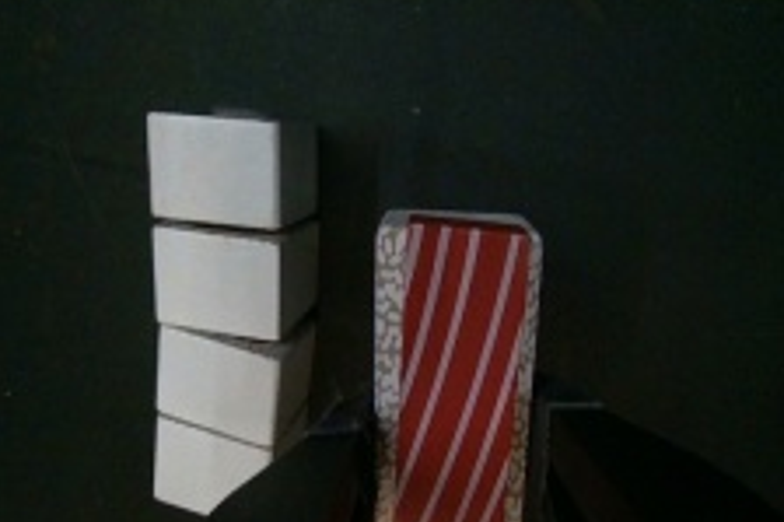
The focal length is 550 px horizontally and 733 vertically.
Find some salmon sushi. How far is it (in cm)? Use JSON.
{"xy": [460, 418], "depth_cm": 12.0}
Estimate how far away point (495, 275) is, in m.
0.112
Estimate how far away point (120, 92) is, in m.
0.174
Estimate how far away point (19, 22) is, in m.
0.176
